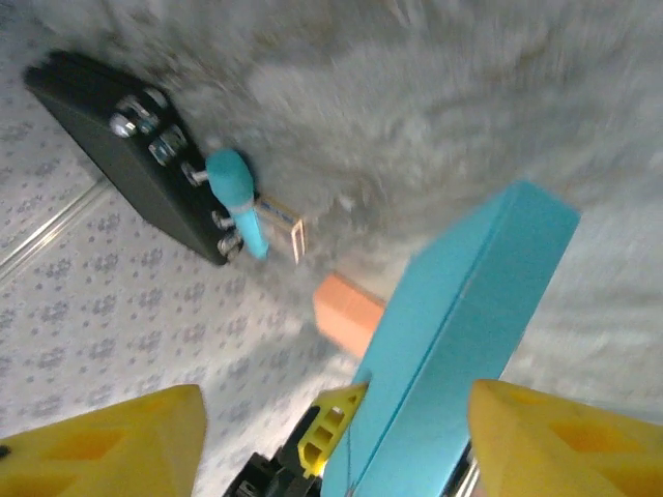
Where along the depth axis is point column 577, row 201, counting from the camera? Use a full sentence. In camera coordinates, point column 577, row 201 has a depth of 219 mm.
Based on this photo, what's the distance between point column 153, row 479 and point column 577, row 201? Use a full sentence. The real-world distance between point column 153, row 479 and point column 577, row 201 is approximately 233 mm.
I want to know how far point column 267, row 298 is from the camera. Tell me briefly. Point column 267, row 298 sits 898 mm from the camera.
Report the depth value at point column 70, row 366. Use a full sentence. From where the picture was taken, point column 70, row 366 is about 767 mm away.
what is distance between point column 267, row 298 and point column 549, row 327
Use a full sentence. In the real scene, point column 267, row 298 and point column 549, row 327 are separated by 654 mm, point to point.
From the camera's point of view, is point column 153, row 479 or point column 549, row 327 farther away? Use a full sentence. When point column 549, row 327 and point column 153, row 479 are compared by camera distance, the farther is point column 549, row 327.
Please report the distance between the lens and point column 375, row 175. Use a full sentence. From the lens, point column 375, row 175 is about 314 mm away.
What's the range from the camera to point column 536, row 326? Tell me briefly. Point column 536, row 326 is at a depth of 342 mm.
